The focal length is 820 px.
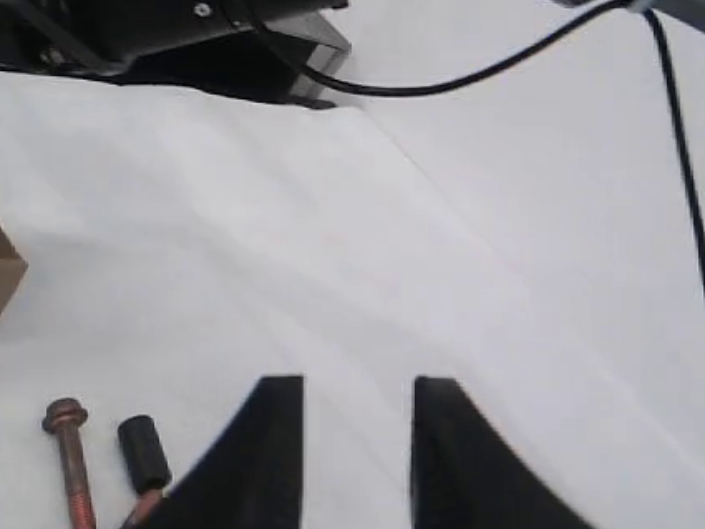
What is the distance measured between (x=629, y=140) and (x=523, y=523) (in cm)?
74.7

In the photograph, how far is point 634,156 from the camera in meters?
0.770

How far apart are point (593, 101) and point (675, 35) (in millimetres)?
93

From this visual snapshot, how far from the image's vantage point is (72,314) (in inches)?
17.57

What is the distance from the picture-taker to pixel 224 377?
47.9 cm

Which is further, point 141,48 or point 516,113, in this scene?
point 516,113

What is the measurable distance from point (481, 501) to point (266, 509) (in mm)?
22

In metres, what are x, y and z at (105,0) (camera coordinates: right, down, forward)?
(-0.093, -0.100, 0.306)

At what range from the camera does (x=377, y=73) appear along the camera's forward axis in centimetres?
92.2

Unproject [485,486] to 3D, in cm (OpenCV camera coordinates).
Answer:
(1.4, 2.3, 8.8)

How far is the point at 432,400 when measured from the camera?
0.358 feet

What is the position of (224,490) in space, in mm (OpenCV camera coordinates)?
(-13, 23, 86)

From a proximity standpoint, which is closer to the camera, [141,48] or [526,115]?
[141,48]

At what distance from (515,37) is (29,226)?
0.531 m

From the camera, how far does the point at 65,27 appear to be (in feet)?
1.005

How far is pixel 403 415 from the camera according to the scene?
532 mm

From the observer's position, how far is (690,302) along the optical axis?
29.63 inches

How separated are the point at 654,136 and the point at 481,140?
0.176 meters

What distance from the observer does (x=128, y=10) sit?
30.8 centimetres

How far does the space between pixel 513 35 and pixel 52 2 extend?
60.3 cm
